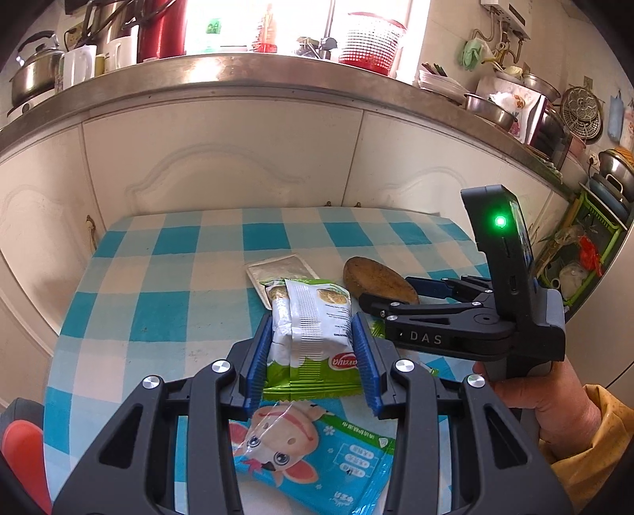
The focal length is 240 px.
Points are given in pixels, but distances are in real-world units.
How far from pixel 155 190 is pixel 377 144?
33.0 centimetres

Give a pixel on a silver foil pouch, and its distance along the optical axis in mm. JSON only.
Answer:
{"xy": [279, 269], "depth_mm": 239}

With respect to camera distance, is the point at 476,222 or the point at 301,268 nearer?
the point at 476,222

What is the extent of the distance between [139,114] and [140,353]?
27.6 centimetres

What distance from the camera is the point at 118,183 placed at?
0.25 metres

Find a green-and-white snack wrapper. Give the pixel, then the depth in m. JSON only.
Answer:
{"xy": [312, 317], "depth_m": 0.115}

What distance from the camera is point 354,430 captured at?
0.429ft

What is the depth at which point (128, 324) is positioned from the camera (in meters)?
0.17

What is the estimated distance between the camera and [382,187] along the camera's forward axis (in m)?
0.38

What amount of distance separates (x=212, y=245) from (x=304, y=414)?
207mm

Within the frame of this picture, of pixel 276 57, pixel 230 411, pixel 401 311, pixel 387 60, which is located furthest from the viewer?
pixel 387 60

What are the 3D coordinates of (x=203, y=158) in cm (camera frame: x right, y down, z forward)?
(-14.5, -13.3, 27.8)

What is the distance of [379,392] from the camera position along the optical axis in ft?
0.23

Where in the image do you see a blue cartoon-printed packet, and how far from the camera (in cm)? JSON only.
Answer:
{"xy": [317, 455], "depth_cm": 11.3}

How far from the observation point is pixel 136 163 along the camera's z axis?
24.7 cm

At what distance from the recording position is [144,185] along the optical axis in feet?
0.89

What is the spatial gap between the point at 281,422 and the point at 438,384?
0.340 feet

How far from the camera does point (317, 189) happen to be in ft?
1.17

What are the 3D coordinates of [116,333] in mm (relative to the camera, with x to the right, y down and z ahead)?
(-173, 65, 155)

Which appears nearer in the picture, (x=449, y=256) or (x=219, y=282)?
(x=219, y=282)
